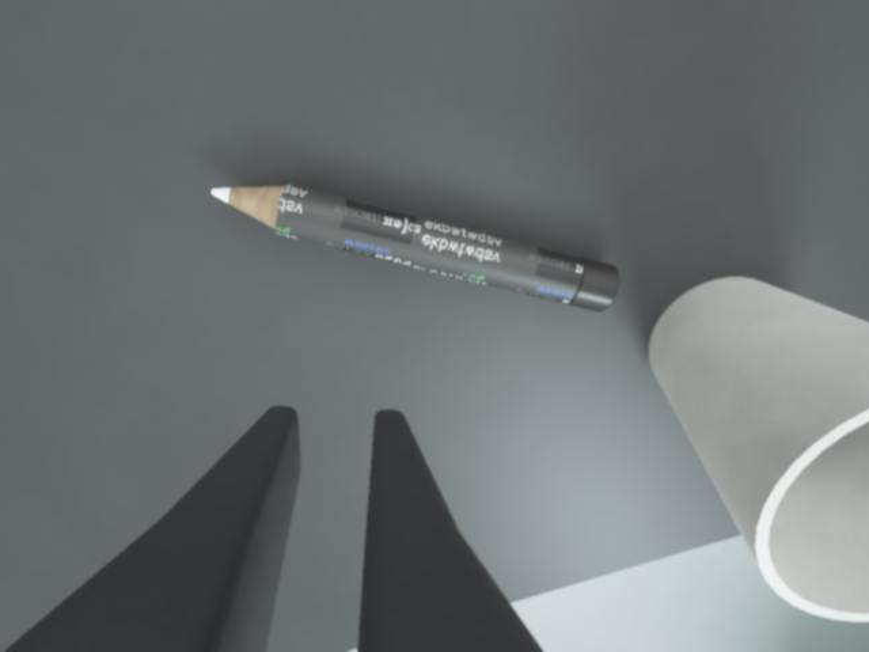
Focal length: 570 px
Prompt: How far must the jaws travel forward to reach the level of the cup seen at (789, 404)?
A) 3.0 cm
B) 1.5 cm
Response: A

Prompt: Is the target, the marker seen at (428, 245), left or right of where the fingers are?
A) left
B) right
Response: B

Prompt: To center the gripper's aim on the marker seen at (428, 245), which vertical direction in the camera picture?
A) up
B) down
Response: A

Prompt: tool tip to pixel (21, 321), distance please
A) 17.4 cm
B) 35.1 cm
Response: A

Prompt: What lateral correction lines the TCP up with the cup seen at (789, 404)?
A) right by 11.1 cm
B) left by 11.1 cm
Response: A

